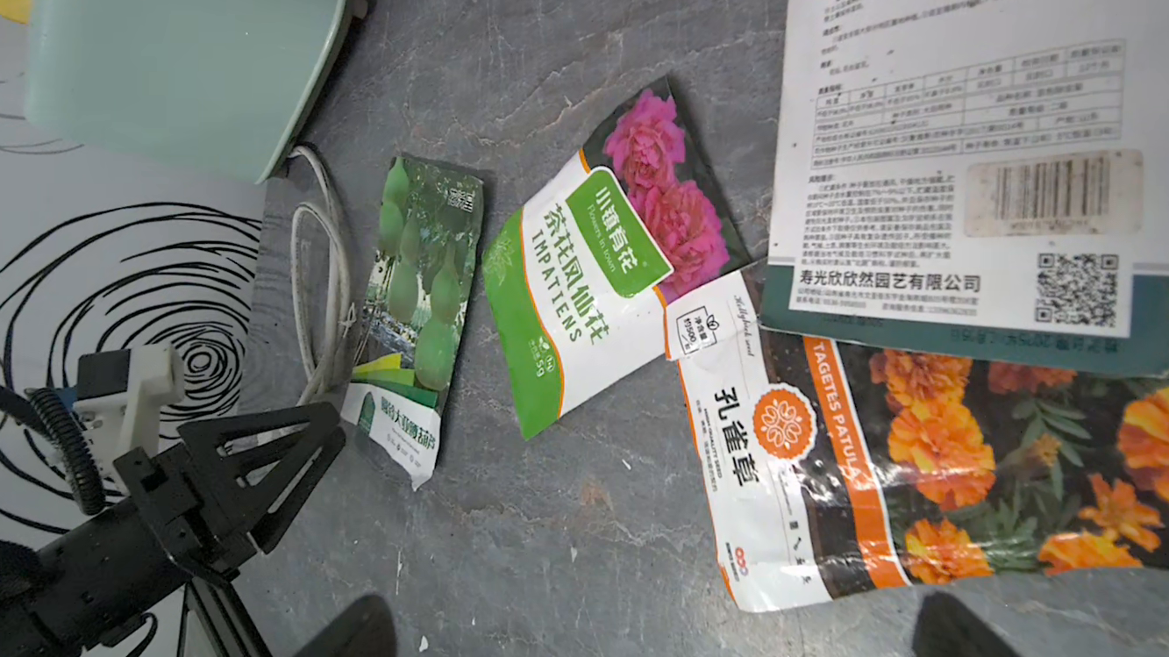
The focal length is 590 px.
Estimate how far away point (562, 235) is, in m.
0.287
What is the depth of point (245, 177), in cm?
50.1
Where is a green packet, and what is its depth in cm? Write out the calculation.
Position in the image: (409, 326)
Opposite edges: (385, 450), (441, 166)
Span in pixels = sqrt((441 - 385)^2 + (450 - 166)^2) = 289 px
Actual span ≈ 17.3 cm
Distance from the camera = focal length * actual span / span in pixels = 590 * 17.3 / 289 = 35.3 cm
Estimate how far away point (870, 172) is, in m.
0.198
